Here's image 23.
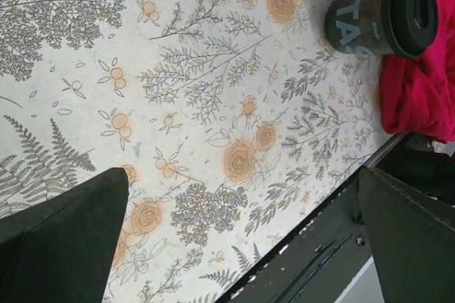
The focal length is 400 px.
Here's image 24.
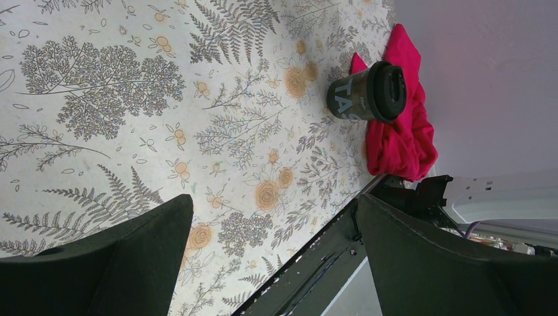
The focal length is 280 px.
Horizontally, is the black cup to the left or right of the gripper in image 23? right
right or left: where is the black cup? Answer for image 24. right
